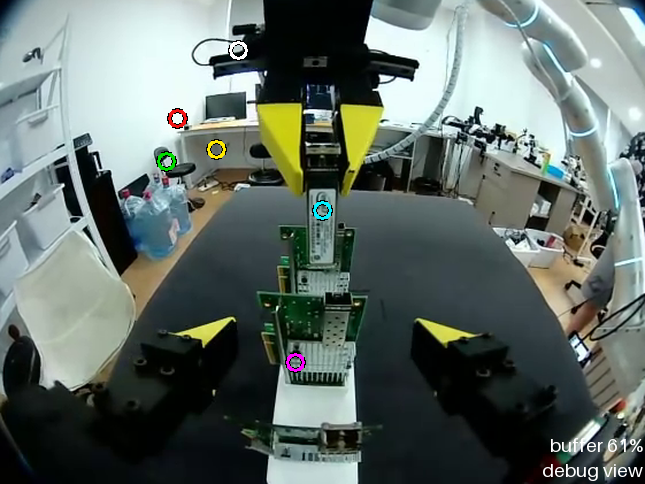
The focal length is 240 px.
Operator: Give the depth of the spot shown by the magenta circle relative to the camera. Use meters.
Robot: 0.17 m from the camera.
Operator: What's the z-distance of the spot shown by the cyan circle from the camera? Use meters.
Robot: Close to 0.12 m.
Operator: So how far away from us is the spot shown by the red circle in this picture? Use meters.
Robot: About 2.10 m from the camera.
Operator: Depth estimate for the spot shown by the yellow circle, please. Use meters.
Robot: Roughly 2.96 m from the viewpoint.
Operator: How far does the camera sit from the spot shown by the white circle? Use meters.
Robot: Its depth is about 2.19 m.
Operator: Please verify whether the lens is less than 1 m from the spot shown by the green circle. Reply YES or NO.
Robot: NO
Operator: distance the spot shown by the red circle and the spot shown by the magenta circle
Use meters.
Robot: Approximately 2.91 m.
